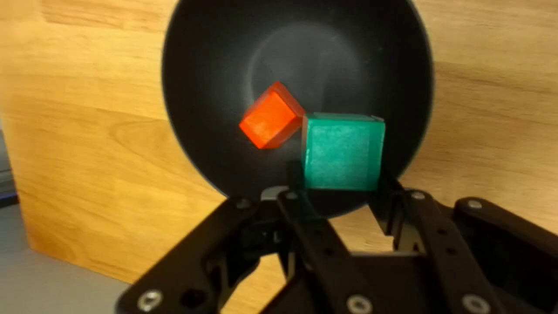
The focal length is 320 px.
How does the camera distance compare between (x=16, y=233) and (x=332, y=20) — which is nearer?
(x=332, y=20)

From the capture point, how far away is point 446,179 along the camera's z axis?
9.75 inches

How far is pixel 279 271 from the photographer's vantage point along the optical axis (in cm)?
32.9

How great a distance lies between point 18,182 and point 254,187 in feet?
1.17

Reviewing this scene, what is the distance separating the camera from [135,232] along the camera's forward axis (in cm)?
37.3

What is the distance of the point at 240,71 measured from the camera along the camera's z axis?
0.26m

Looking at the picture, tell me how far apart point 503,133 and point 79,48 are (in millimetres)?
377

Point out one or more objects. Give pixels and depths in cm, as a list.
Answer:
- green block (344,153): 14.9 cm

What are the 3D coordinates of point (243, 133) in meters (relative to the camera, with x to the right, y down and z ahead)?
(-0.031, -0.021, 0.266)

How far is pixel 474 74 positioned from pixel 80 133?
37.7cm

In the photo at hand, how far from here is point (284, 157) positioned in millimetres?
270

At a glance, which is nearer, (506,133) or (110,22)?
(506,133)

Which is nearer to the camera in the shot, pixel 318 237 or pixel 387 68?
pixel 318 237

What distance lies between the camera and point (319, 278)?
7.5cm

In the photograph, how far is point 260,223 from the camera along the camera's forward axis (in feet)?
0.38

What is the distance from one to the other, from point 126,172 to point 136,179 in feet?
0.04

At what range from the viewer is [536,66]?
207 millimetres

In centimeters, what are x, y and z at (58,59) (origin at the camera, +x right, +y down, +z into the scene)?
(-22.8, -10.2, 32.8)
